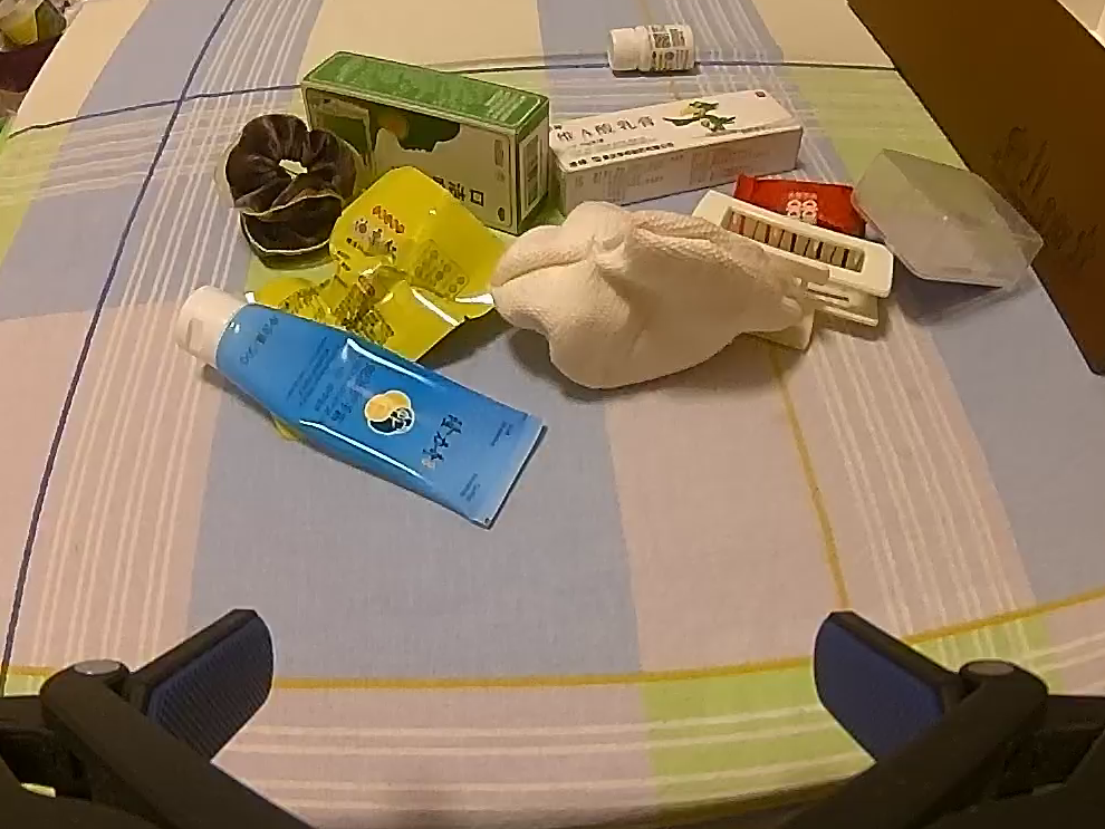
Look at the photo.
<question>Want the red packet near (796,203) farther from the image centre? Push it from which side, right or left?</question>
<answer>left</answer>
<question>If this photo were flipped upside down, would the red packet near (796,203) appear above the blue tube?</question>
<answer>no</answer>
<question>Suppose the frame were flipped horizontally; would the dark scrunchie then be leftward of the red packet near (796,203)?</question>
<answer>no</answer>
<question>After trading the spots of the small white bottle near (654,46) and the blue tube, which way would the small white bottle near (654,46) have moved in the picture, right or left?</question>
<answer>left</answer>
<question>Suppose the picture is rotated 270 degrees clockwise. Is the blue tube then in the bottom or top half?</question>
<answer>bottom</answer>
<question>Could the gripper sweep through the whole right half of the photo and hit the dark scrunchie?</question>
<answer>no</answer>
